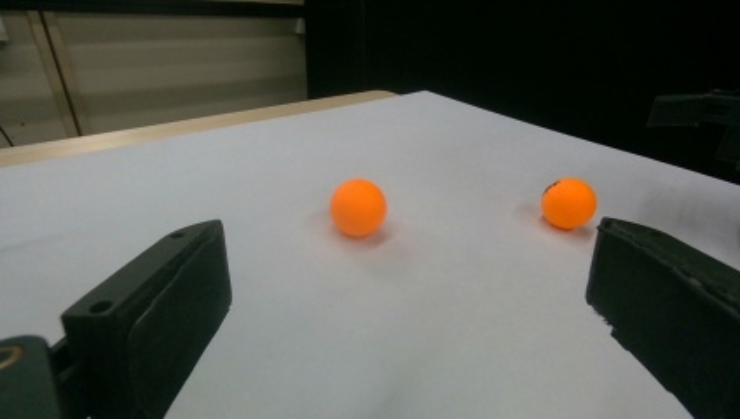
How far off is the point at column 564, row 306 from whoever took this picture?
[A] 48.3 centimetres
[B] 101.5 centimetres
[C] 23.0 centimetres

[C]

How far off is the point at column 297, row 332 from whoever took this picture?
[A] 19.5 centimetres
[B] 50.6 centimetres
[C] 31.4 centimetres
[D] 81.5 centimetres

[A]

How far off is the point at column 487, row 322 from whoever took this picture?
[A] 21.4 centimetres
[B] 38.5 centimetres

[A]

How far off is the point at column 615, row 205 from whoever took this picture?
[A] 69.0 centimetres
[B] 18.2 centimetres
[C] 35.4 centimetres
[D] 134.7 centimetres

[C]

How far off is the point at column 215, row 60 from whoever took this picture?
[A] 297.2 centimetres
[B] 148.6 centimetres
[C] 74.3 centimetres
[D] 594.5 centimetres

[B]

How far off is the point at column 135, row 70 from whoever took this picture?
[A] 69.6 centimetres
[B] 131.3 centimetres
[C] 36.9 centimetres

[B]

